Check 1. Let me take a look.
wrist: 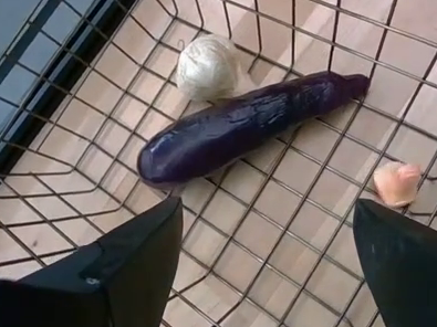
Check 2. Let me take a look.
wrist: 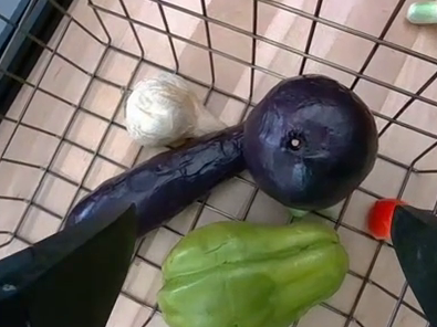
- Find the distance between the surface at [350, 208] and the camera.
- 229 mm
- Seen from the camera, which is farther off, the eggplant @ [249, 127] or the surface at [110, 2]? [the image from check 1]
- the surface at [110, 2]
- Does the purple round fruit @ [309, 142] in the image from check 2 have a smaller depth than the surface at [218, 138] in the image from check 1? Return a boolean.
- true
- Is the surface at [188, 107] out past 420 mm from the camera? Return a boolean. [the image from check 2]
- false
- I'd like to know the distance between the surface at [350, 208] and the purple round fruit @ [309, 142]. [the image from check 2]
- 87 mm
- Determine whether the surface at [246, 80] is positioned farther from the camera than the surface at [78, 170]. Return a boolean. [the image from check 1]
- false
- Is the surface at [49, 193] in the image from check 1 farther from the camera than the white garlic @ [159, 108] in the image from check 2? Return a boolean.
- true
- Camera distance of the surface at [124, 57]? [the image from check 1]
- 313 mm
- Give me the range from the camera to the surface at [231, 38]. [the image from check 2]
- 256 mm
